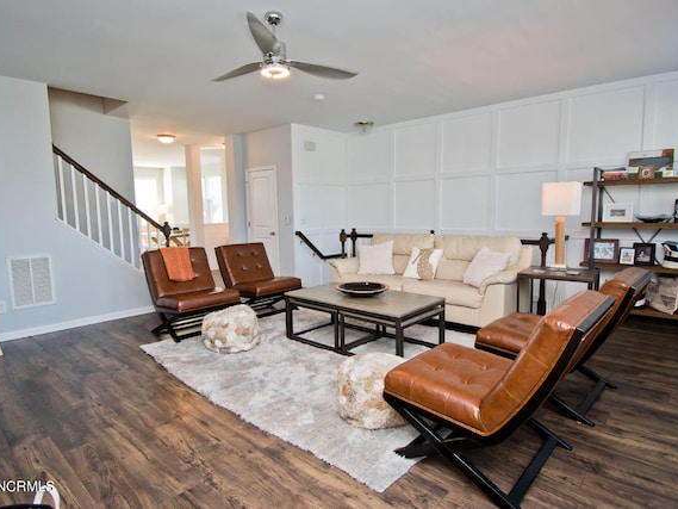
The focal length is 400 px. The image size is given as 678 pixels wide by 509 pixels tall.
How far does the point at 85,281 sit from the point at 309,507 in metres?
4.05

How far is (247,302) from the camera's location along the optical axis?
477cm

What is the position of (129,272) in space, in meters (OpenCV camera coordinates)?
(-2.63, 0.22, 4.89)

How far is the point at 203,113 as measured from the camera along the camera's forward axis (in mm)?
5343

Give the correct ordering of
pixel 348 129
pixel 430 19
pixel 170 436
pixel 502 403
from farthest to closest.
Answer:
1. pixel 348 129
2. pixel 430 19
3. pixel 170 436
4. pixel 502 403

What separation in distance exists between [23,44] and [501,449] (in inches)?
174

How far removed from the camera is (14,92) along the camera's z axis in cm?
392

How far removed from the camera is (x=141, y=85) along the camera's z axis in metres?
4.09

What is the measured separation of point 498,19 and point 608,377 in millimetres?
2723

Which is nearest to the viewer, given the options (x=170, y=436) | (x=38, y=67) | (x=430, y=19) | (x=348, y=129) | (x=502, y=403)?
(x=502, y=403)

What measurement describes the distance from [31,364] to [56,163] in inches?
115

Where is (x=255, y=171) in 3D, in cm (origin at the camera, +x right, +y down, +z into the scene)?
(-141, -141, 665)

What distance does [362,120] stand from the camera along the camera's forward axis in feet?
19.5

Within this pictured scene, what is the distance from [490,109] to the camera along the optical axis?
5.26 metres

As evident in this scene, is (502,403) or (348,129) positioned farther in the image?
(348,129)

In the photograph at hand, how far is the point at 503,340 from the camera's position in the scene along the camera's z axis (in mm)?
2518

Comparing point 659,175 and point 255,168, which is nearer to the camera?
point 659,175

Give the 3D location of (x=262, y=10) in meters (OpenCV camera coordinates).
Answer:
(-0.51, -1.62, 2.61)

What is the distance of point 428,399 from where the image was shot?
179 centimetres

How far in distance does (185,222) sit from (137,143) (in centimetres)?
523

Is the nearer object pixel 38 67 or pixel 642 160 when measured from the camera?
pixel 38 67

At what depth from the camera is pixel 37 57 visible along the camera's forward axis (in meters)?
3.35

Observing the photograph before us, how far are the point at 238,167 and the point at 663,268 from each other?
19.7 ft
